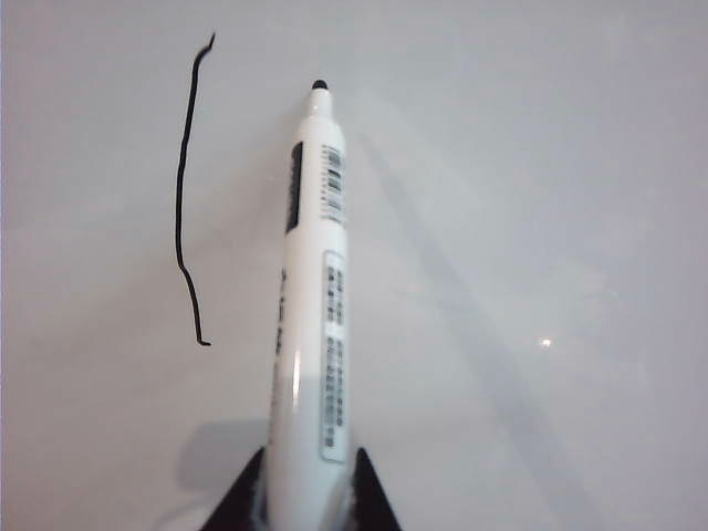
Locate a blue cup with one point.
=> Can't see any blue cup.
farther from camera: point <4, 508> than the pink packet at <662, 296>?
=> Pink packet not found.
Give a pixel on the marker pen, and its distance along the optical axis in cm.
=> <315, 300>, 10cm
